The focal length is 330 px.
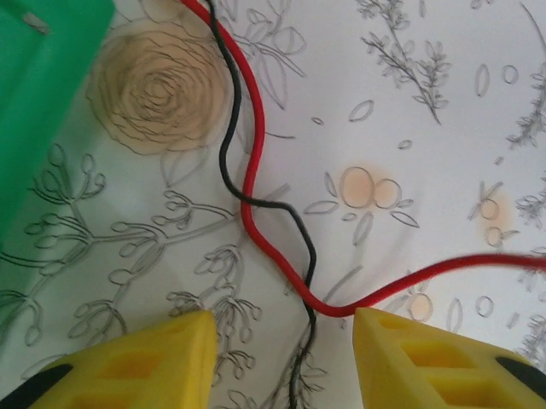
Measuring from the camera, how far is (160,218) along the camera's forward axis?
94 mm

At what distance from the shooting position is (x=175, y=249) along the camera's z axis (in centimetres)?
9.4

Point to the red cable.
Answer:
(258, 128)

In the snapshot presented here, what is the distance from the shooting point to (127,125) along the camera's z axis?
0.308 feet

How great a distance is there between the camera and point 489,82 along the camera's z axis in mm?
112

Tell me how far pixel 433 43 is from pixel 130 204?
0.357 feet

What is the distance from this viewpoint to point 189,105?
3.81 inches

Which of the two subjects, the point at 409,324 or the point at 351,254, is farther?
the point at 351,254

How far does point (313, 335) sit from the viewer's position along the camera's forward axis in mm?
98

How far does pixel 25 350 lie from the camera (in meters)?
0.086

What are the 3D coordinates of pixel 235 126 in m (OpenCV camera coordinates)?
(-0.012, -0.023, 0.098)

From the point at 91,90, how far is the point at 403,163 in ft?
0.312

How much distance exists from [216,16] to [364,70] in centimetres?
4.9

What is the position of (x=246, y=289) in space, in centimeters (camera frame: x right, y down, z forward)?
(-0.9, 2.4, 9.6)

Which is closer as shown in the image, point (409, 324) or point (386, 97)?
point (409, 324)

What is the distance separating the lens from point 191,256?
0.094 m

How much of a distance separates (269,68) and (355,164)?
0.130 ft

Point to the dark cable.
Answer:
(236,103)
